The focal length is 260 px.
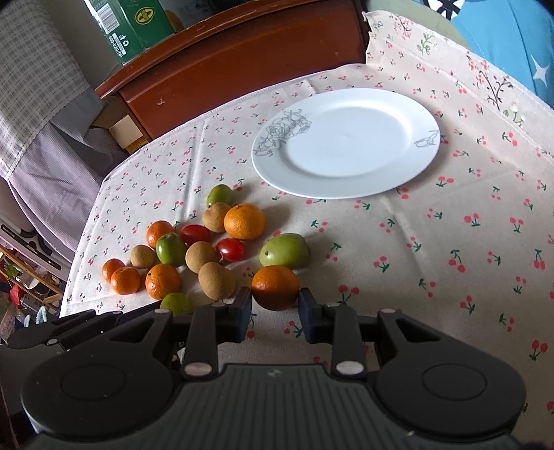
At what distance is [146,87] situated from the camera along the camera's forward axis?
35.3cm

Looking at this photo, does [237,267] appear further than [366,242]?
Yes

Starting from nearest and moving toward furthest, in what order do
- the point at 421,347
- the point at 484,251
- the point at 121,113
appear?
the point at 421,347 < the point at 484,251 < the point at 121,113

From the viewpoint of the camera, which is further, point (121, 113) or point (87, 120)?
point (121, 113)

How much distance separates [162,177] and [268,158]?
0.183 meters

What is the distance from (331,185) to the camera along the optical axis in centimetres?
21.3

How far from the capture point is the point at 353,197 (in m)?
0.193

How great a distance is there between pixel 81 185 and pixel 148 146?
0.262m

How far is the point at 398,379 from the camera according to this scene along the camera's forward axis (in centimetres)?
4.9

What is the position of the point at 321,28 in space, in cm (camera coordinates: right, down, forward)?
(7.8, -32.9, 31.2)

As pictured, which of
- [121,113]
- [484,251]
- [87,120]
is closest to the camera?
[484,251]

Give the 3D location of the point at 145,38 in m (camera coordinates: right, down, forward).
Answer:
(-0.199, -0.303, 0.278)

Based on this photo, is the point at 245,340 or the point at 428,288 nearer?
the point at 428,288

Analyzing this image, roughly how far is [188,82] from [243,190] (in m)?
0.258

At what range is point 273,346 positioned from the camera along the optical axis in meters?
0.159

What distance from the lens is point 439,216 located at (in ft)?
0.549

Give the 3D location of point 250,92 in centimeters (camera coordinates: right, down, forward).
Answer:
(-3.9, -24.2, 39.8)

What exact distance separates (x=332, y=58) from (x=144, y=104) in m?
0.336

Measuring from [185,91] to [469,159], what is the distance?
1.391 feet

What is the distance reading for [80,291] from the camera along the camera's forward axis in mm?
268

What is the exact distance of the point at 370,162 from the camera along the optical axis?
22.2cm

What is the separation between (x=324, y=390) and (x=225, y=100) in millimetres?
455

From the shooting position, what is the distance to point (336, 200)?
21.4cm
